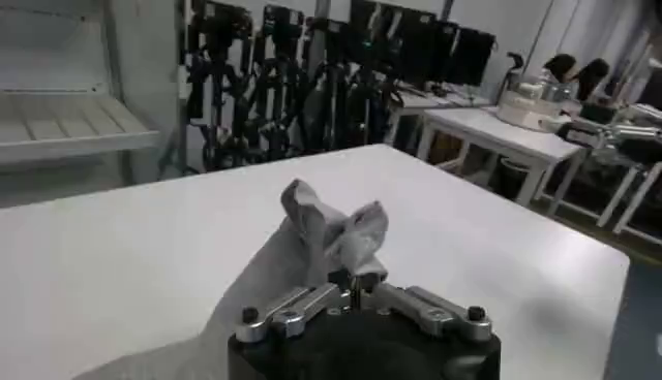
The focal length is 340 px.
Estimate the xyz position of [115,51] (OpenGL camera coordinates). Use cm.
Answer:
(-65.8, 43.5, -102.7)

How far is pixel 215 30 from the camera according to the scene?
1009mm

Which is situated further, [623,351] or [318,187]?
[623,351]

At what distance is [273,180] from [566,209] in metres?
3.033

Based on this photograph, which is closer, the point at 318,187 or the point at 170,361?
the point at 170,361

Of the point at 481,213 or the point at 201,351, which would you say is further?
the point at 481,213

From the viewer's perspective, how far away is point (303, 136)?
1.527 m

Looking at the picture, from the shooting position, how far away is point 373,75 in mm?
1579

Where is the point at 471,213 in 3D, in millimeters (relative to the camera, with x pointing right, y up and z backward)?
(268, -36, -657)

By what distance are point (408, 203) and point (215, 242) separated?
0.356m

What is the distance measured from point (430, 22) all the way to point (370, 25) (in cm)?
33.8

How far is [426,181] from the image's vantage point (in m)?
0.763

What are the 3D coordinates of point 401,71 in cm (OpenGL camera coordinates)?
(38.2, 67.1, -186.3)

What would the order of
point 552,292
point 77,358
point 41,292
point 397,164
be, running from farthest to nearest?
point 397,164
point 552,292
point 41,292
point 77,358

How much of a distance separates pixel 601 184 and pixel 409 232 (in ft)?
10.363

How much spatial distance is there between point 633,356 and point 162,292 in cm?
198.8

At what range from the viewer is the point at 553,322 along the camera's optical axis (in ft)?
1.372

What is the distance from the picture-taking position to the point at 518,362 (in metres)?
0.352

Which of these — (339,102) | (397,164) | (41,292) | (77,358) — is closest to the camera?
(77,358)

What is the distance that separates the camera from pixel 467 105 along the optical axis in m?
2.001

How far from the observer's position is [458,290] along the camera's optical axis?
436 mm

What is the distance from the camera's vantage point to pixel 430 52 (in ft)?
5.623

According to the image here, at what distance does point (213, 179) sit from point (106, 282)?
26.5 cm
